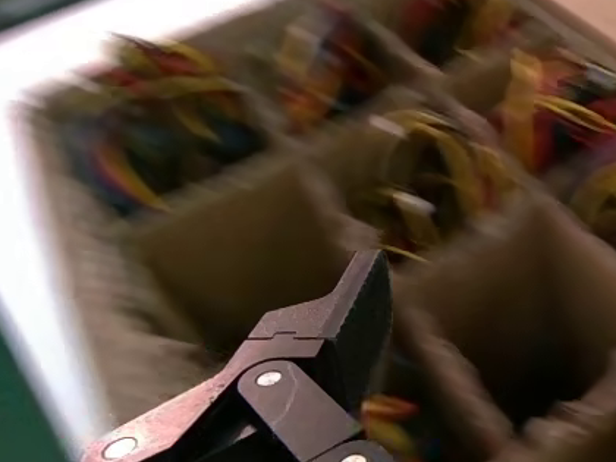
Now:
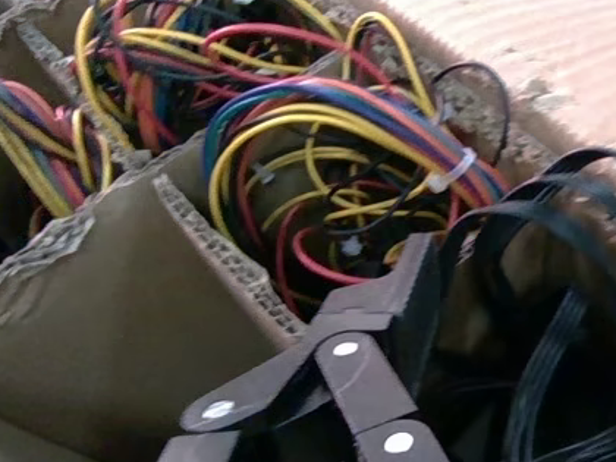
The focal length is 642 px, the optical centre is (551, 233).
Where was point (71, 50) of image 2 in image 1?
[461, 106]
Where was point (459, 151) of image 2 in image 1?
out of view
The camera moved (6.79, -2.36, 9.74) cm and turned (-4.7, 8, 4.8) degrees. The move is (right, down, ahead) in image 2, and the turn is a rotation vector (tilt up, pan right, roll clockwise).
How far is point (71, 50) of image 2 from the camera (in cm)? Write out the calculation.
In image 1: (461, 106)
Lens distortion: too large to triangulate
Estimated depth: about 22.0 cm
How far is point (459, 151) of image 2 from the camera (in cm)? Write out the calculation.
In image 1: out of view, so can't triangulate
Estimated depth: about 17.2 cm
